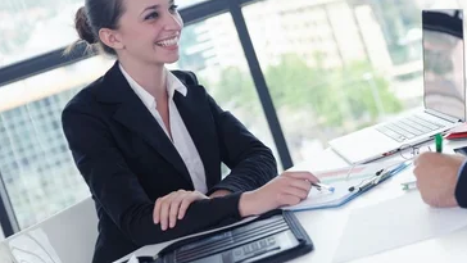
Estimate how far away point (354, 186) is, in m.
1.824
